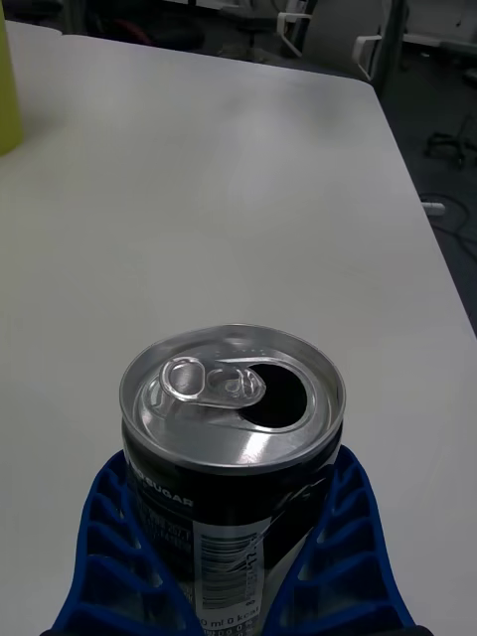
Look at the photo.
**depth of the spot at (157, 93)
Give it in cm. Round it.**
55

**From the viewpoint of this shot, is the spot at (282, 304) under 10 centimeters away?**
no

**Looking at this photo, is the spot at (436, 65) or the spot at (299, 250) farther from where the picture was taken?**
spot at (436, 65)

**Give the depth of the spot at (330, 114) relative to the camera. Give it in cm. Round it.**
57

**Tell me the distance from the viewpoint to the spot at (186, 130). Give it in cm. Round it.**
47

